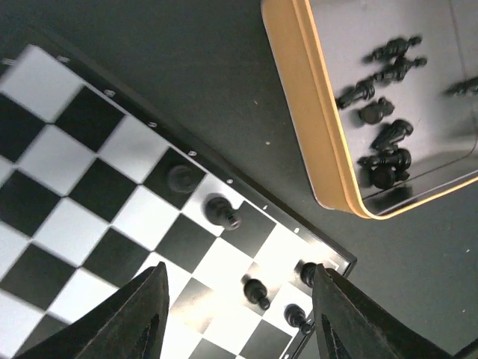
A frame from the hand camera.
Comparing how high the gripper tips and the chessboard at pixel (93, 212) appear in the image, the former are lower.
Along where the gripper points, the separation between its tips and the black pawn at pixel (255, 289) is 8.1 centimetres.
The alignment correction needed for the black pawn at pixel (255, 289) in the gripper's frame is 0.9 centimetres to the right and 8.6 centimetres down.
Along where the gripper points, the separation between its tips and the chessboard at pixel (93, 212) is 8.2 centimetres.
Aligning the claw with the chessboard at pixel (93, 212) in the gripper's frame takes 9.3 centimetres to the left and 2.5 centimetres down.
